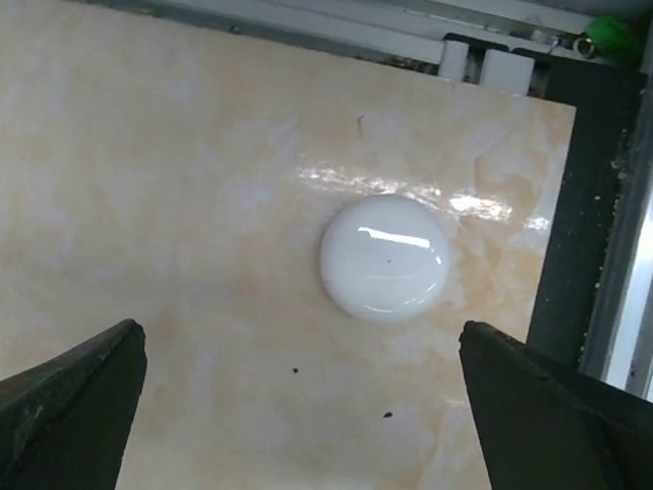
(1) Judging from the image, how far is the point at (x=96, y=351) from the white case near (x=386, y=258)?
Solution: They're about 115 millimetres apart.
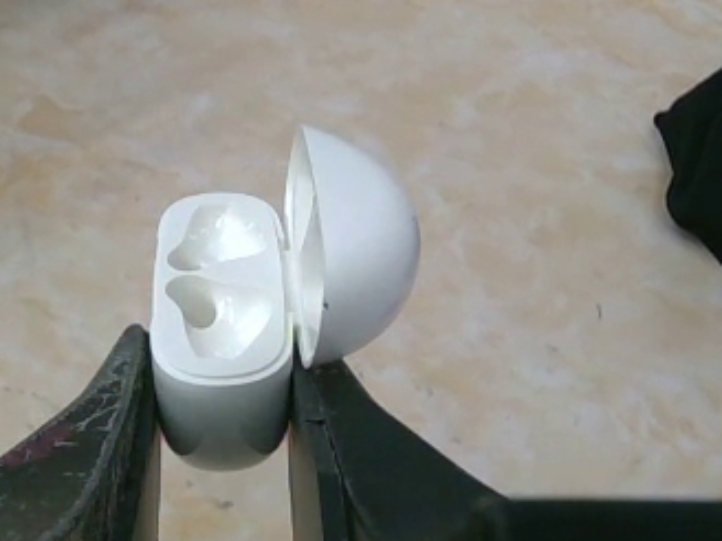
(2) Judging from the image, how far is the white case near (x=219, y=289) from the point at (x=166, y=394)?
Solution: They're about 18 millimetres apart.
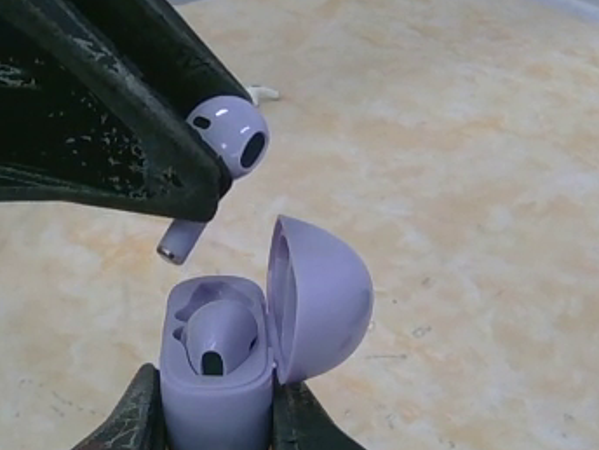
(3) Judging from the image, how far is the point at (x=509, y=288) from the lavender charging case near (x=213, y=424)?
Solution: They're about 289 millimetres apart.
